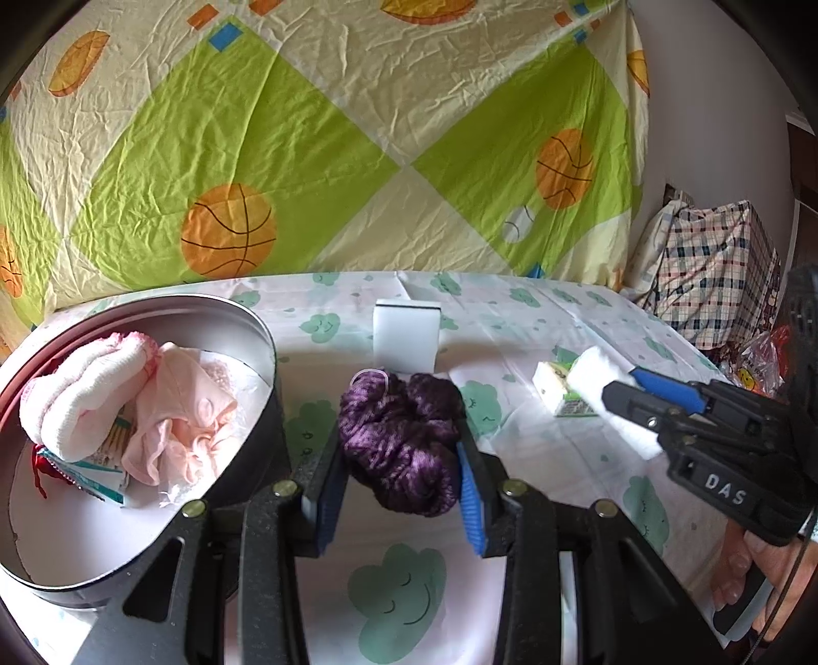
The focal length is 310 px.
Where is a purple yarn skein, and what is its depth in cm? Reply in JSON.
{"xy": [399, 435], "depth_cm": 9.6}
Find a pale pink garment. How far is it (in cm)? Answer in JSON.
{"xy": [180, 439], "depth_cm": 12.1}
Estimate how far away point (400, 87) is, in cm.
30.1
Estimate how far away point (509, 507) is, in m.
0.07
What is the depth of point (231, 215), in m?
0.35
